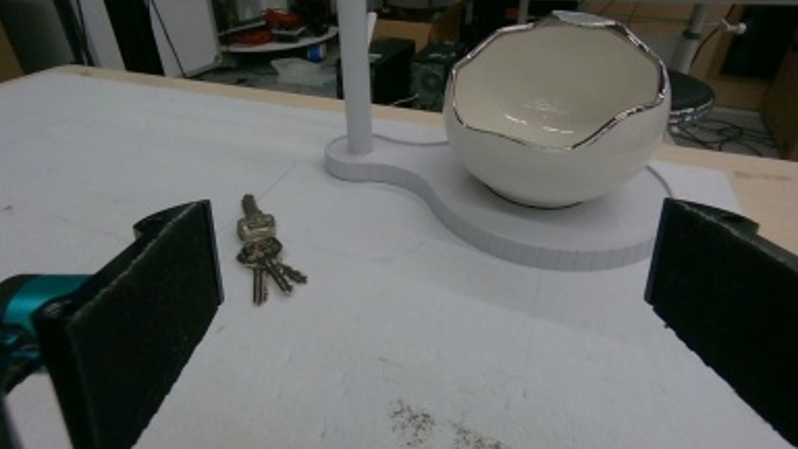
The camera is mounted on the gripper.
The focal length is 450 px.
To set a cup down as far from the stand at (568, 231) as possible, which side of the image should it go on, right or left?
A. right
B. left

B. left

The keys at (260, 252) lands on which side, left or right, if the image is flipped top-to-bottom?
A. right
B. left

B. left

